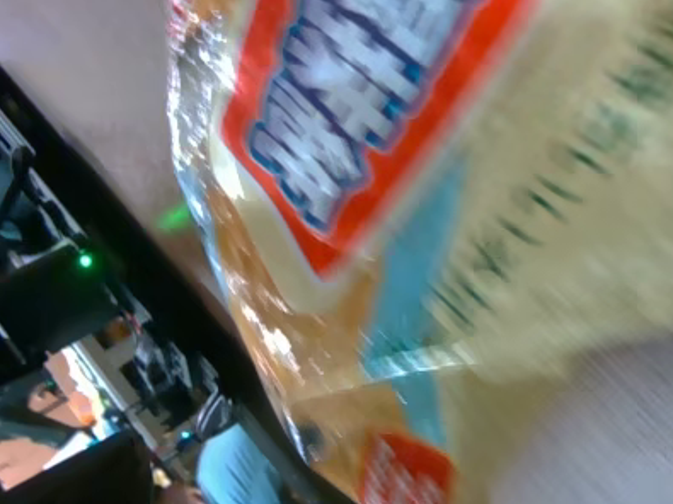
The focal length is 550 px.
In the wrist view, the vertical jog that puts the tool tip in line with the bag @ x=530, y=157 is 0.054 meters up.
The TCP must translate sideways to align with the bag @ x=530, y=157, by 0.015 meters to the right.
